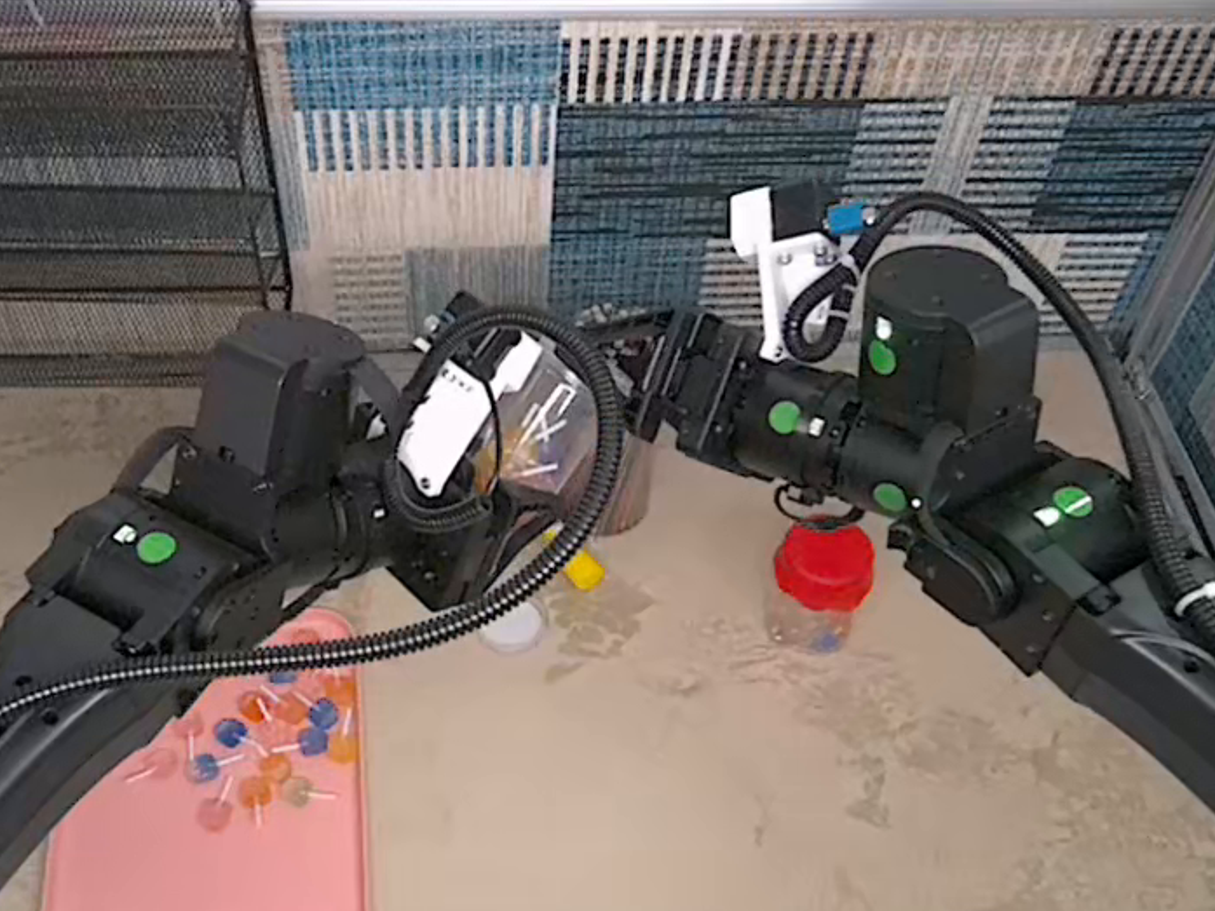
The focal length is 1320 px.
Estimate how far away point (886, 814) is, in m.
0.948
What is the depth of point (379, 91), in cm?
106.2
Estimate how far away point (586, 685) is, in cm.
102.3
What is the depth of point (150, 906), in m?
0.918
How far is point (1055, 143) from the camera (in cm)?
110.7
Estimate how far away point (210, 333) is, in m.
1.251
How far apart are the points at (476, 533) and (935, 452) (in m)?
0.211
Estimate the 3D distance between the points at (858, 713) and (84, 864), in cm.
57.7
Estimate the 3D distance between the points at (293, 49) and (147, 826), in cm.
59.5
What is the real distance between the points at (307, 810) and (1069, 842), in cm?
53.9
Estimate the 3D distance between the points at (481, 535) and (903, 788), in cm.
49.5
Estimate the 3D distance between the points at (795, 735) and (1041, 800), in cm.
17.6
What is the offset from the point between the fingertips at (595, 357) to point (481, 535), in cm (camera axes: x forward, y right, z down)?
-7.8, -6.2, 9.3
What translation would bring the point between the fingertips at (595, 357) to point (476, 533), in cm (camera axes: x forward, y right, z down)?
-8.0, -6.5, 9.2
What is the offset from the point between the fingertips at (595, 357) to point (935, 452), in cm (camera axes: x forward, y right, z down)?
-17.0, 12.2, 5.5
